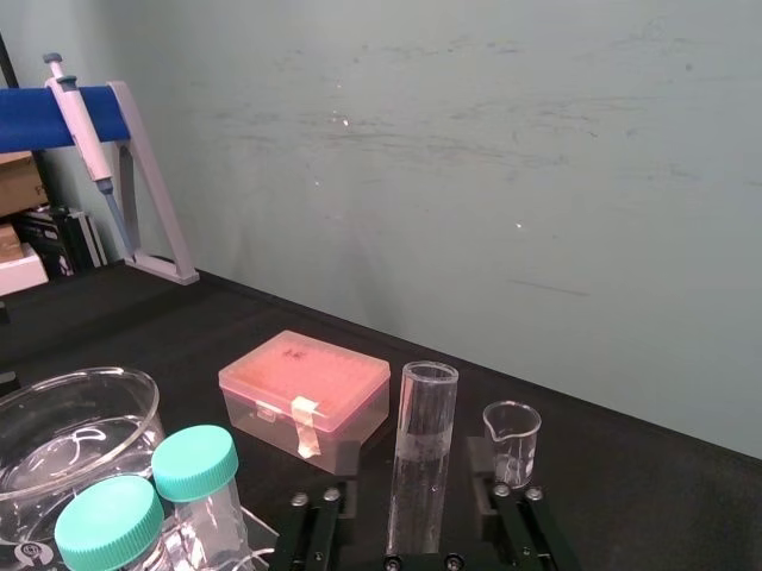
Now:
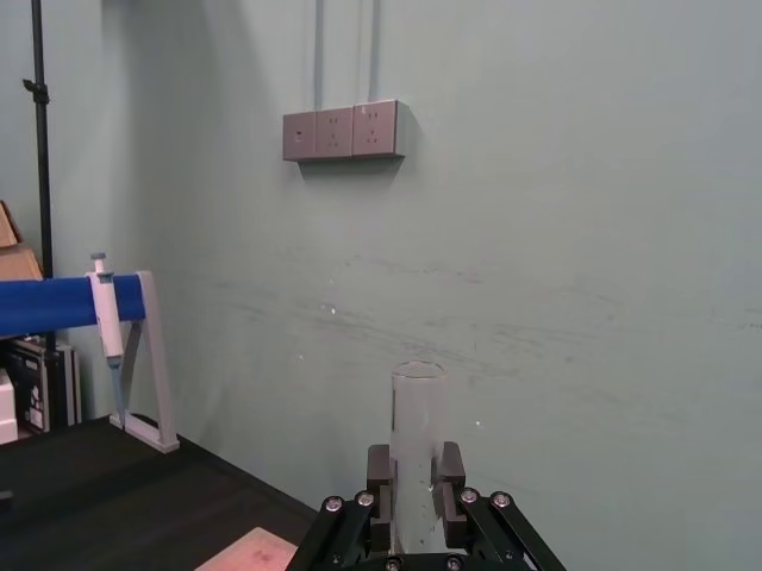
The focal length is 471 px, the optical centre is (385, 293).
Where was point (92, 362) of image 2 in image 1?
[109, 226]
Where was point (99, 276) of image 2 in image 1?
[60, 83]
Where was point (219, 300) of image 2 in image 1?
[220, 134]
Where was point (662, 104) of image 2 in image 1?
out of view
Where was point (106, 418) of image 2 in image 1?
[122, 260]
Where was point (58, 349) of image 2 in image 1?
[72, 215]
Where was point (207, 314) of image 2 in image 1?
[210, 153]
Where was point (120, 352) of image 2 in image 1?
[109, 176]
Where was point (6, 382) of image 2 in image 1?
[31, 254]
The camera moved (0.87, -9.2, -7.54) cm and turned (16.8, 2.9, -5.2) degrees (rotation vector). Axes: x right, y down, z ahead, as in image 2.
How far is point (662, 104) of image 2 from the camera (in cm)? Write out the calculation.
In image 1: out of view, so can't triangulate
Depth by eye ≈ 58.7 cm
